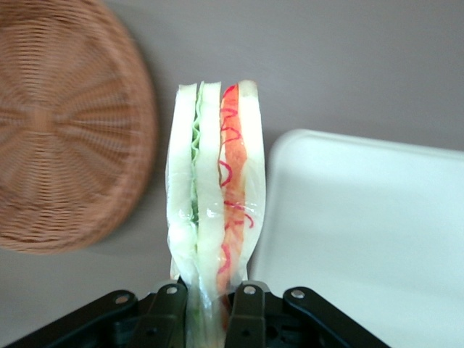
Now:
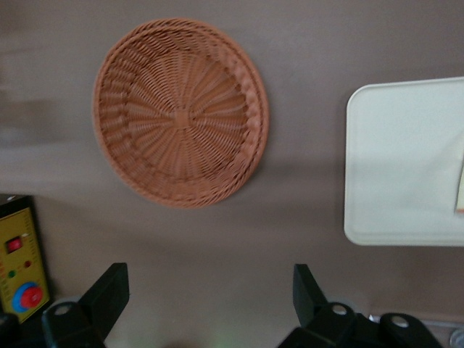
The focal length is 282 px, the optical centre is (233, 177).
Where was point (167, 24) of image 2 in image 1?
out of view
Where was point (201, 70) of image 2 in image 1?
[78, 56]
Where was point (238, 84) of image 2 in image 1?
[128, 88]
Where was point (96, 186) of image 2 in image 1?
out of view
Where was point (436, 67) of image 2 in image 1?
[398, 127]
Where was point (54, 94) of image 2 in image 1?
out of view
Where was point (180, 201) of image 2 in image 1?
[11, 242]
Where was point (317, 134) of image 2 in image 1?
hidden
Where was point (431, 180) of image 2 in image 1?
[367, 274]
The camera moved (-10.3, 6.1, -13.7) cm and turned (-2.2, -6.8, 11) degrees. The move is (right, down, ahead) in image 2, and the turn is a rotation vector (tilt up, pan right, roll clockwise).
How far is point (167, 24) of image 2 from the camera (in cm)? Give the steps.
Match in image 1: out of view, so can't triangulate
Depth ~ 40.8 cm
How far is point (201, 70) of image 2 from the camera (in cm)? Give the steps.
Match in image 1: (78, 56)
Lens distortion: small
Corrected for the turn = (78, 56) rotated by (2.2, 6.8, -11) degrees = (97, 78)
Parallax in x = 97 - 201 = -104 px
Pixels from centre = 97 - 233 = -136 px
Depth = (focal length * move right - pixels from centre * move ahead) / parallax = (282 * (-10.3) - (-136) * (-13.7)) / (-104) = (-2904.6 - 1863.2) / (-104) = -4767.8 / (-104) = 45.8 cm
